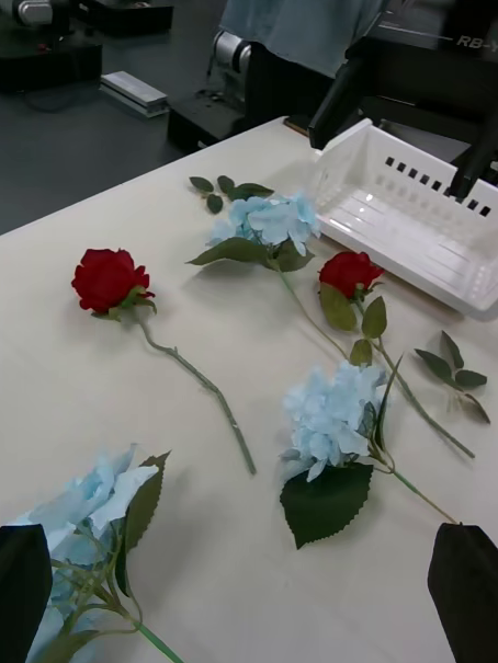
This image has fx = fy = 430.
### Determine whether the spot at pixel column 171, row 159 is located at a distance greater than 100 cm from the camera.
yes

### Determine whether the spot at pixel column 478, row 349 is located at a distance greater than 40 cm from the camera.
yes

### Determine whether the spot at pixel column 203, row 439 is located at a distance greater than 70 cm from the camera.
no

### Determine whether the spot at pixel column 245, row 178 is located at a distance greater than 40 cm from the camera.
yes

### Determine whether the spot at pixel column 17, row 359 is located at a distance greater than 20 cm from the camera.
yes

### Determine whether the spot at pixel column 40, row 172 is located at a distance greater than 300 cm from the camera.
no

